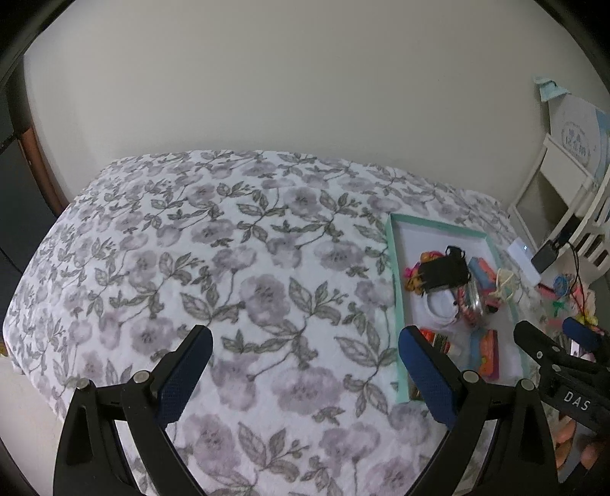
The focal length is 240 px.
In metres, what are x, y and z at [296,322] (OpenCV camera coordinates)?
(-0.009, 0.074, 0.280)

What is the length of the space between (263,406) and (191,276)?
0.203 metres

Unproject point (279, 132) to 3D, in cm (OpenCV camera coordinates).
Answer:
(-5.9, -31.4, 50.5)

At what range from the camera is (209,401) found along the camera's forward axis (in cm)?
21.3

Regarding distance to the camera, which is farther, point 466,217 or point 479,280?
point 466,217

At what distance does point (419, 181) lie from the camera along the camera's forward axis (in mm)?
490

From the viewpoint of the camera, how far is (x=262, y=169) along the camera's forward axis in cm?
47.8

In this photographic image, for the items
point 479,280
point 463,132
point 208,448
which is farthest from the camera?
point 463,132

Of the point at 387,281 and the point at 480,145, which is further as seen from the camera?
the point at 480,145

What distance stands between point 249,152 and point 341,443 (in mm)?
595

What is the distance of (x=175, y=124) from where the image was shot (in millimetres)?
500

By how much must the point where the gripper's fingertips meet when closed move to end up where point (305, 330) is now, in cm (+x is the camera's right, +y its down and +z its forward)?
(0.3, 4.7, 14.4)

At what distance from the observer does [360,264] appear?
33.7cm

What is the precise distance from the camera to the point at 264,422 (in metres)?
0.206

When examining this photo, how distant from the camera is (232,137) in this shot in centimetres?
52.5

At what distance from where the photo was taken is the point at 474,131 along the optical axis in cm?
39.0

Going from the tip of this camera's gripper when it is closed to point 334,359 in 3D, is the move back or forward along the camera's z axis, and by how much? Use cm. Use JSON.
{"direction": "forward", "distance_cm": 12.3}

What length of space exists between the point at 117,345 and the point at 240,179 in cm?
38.5

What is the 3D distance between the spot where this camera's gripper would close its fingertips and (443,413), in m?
0.089

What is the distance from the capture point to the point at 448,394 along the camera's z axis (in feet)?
0.200

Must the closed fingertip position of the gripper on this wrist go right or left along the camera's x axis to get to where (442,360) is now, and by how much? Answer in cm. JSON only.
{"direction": "right", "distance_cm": 5.7}

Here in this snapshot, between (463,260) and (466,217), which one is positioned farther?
(466,217)

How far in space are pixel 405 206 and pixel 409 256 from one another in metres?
0.130

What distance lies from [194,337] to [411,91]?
1.875 ft

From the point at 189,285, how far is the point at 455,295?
37.0cm

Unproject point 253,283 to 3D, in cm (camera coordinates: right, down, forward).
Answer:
(-6.7, 2.9, 31.0)

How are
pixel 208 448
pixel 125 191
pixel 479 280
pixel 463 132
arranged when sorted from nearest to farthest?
1. pixel 208 448
2. pixel 479 280
3. pixel 463 132
4. pixel 125 191
